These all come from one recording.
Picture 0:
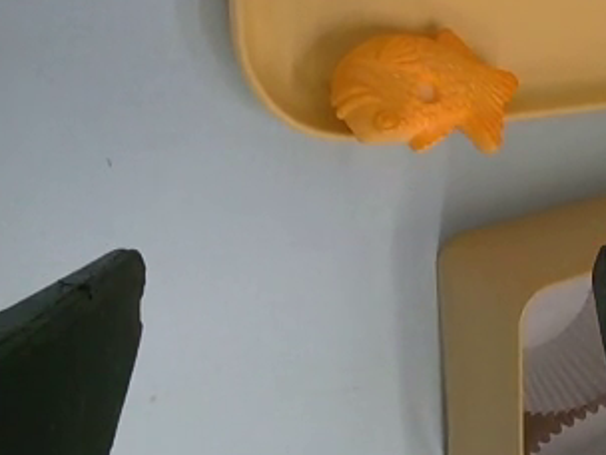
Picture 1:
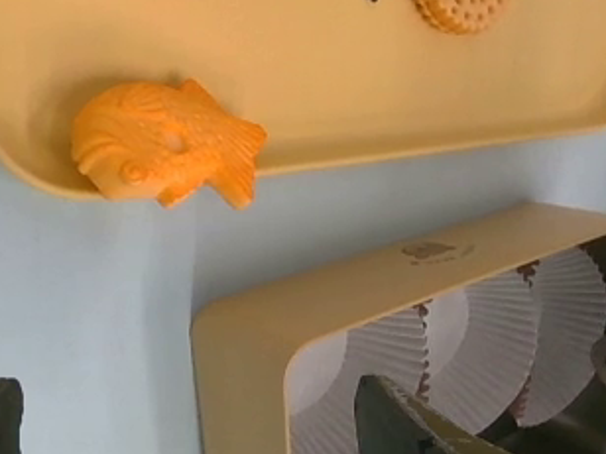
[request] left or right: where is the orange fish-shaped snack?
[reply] left
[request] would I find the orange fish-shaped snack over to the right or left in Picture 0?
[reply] right
